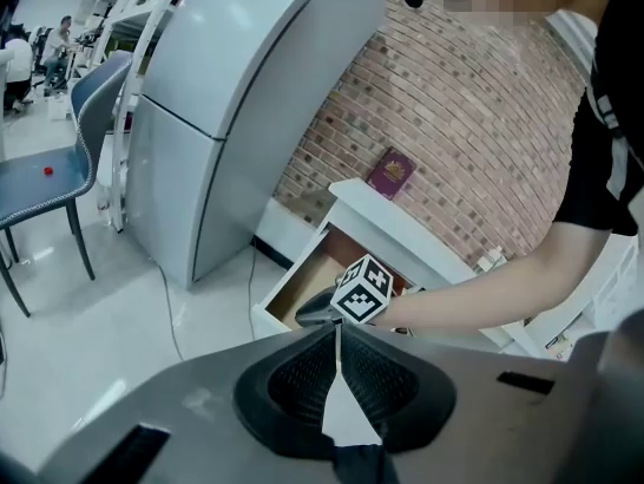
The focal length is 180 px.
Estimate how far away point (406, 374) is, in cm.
5.3
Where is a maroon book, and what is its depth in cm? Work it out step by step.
Location: (394, 168)
Opposite edges: (378, 164), (404, 183)
Size in the image = √((404 − 378)² + (183 − 164)²) = 32 px
Real size ≈ 15.5 cm
Distance = focal length × real size ÷ size in the image = 180 × 15.5 ÷ 32 = 87.2 cm
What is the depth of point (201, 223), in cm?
53.4
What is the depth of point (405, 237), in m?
0.38
